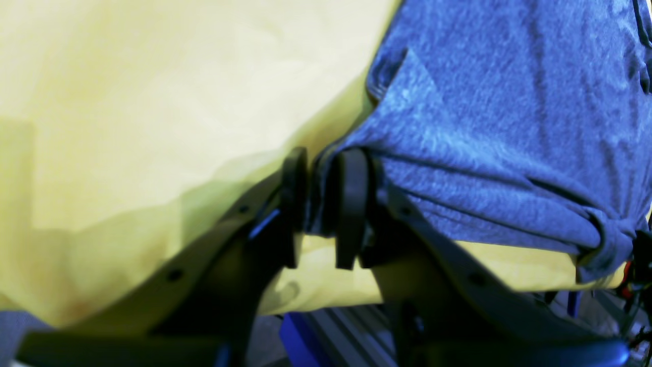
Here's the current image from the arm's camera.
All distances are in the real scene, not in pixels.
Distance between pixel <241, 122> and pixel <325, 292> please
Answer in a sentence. In the real scene, pixel <241, 122> and pixel <325, 292> are separated by 9.1 centimeters, point to point.
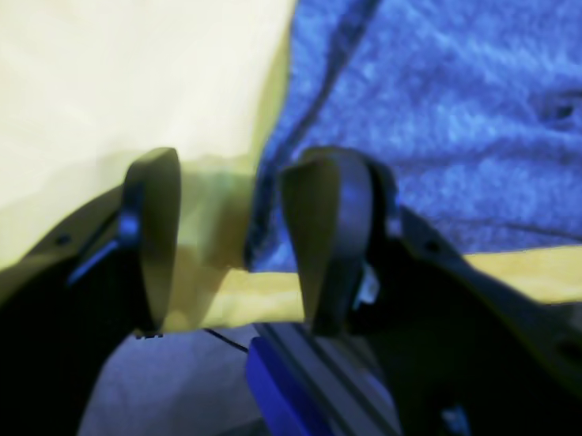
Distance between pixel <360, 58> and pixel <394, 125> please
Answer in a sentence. In the real scene, pixel <360, 58> and pixel <394, 125> are separated by 2.8 centimeters, point to point.
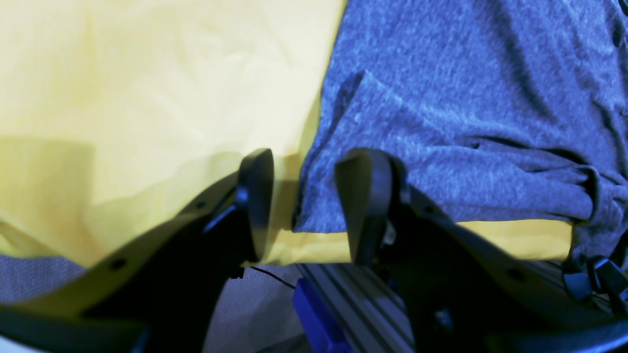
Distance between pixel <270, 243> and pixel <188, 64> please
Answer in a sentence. In the real scene, pixel <270, 243> and pixel <188, 64> are separated by 10.4 centimeters, point to point.
